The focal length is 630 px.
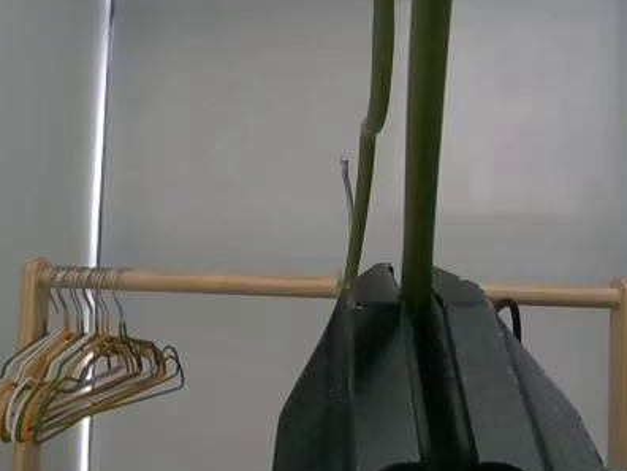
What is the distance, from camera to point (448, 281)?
0.081 metres

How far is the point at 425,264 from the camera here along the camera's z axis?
0.081 m

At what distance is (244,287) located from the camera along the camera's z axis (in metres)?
0.833

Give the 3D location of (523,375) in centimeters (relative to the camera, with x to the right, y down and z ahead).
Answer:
(2.3, 1.6, 6.8)

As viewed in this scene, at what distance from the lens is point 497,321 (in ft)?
0.244

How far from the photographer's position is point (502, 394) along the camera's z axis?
0.214 ft

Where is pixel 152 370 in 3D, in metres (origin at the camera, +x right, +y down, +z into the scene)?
(-0.230, 0.194, 0.897)

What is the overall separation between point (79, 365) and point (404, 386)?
31.04 inches

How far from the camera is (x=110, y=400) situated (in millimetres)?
795

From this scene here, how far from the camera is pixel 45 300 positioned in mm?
828

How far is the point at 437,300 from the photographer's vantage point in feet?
0.260

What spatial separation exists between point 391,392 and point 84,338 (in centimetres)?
81.6

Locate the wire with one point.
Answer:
(434, 108)
